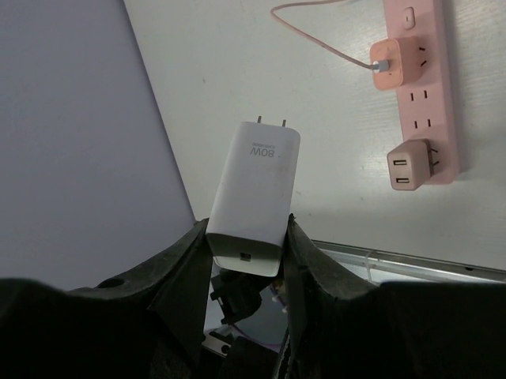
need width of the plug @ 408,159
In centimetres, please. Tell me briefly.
A gripper closing on the plug @ 408,159 needs an opening of about 4.1 cm.
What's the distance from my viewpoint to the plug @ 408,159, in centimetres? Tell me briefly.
Along the camera's viewing axis, the plug @ 408,159 is 28.6 cm out.
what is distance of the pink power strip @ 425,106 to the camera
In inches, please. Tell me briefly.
The camera is separated from the pink power strip @ 425,106 by 11.8 in.
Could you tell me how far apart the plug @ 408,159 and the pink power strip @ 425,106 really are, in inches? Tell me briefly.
The straight-line distance between the plug @ 408,159 and the pink power strip @ 425,106 is 2.4 in.
